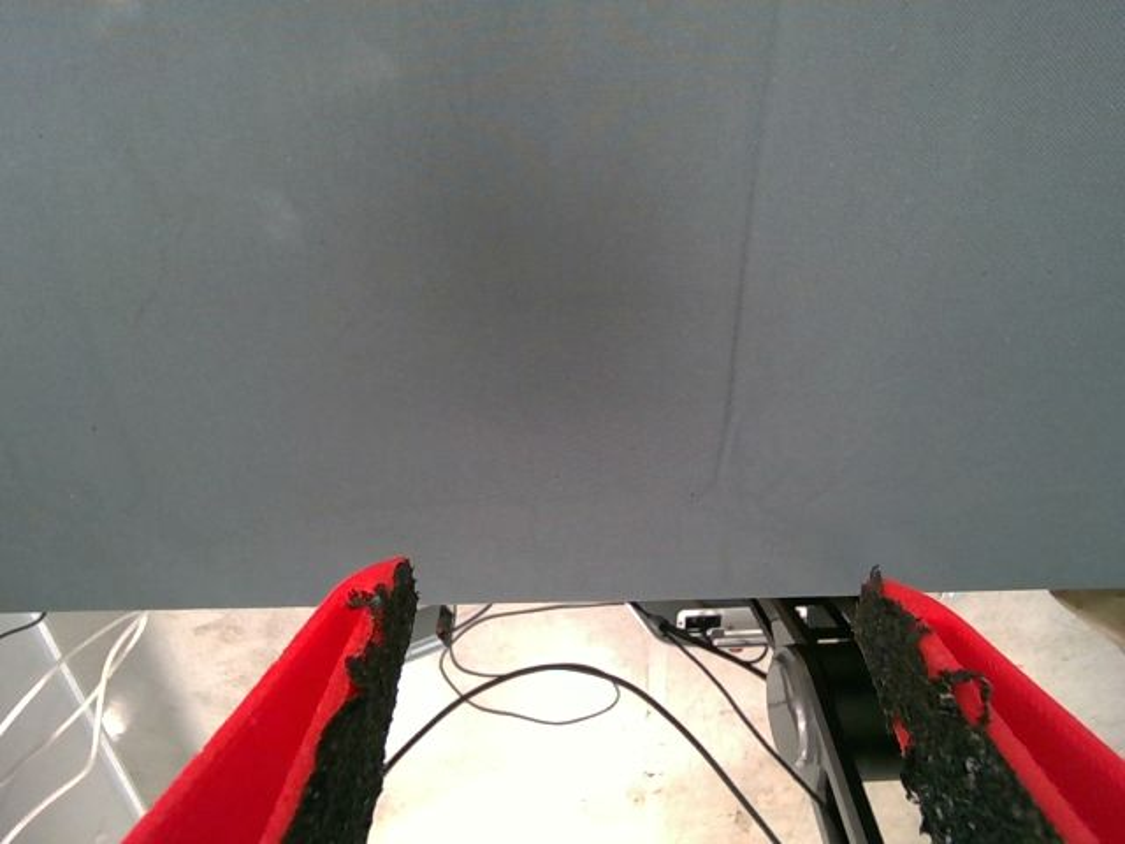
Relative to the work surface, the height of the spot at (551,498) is 0.000 metres.
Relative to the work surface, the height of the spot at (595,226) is 0.000 metres.
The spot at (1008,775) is 0.218 metres above the work surface.
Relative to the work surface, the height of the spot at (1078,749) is 0.218 metres.
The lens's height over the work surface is 0.258 metres.
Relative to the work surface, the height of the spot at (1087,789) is 0.221 metres.
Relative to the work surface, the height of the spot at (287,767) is 0.217 metres.
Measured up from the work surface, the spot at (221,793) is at 0.220 metres.
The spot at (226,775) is 0.219 metres above the work surface.
